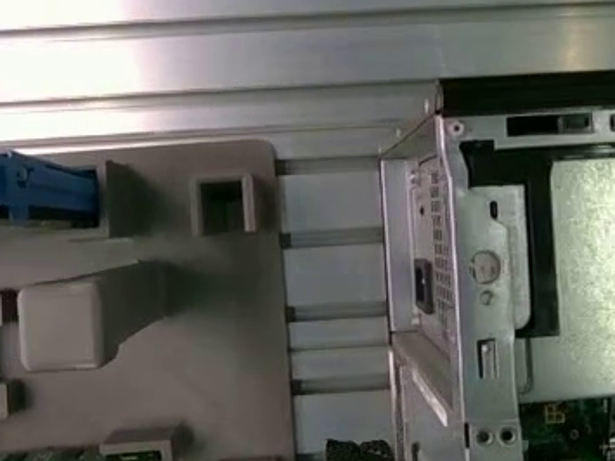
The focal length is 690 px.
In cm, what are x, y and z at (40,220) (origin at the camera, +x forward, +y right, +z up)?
(27.1, -10.5, 0.4)

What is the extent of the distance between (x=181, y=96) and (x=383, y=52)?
0.114 metres

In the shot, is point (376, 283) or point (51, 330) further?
point (376, 283)

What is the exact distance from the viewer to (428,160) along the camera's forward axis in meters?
0.308

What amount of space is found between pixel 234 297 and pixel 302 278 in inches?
1.48

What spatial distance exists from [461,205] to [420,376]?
10.1cm

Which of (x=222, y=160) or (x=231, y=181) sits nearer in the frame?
(x=231, y=181)

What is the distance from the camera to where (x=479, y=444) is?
7.93 inches

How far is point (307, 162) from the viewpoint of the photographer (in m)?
0.375

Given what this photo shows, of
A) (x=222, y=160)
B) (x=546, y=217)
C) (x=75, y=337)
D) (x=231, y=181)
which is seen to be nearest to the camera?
(x=546, y=217)

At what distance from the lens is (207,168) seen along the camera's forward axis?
368 millimetres

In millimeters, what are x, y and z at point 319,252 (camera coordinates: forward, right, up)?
(374, 7, -11)

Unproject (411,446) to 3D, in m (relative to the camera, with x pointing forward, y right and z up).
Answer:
(0.305, 0.046, -0.095)

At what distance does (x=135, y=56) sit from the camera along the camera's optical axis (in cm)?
37.3

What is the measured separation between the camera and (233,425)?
0.369m

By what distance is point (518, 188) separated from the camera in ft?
0.665

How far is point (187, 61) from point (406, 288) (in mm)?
170

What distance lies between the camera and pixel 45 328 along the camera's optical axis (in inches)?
9.00

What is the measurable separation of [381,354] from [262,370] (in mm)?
65

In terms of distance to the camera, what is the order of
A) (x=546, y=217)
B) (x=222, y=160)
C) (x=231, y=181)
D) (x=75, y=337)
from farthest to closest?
(x=222, y=160) → (x=231, y=181) → (x=75, y=337) → (x=546, y=217)

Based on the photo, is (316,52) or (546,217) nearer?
(546,217)

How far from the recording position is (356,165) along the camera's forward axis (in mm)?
374

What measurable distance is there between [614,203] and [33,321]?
0.192 metres
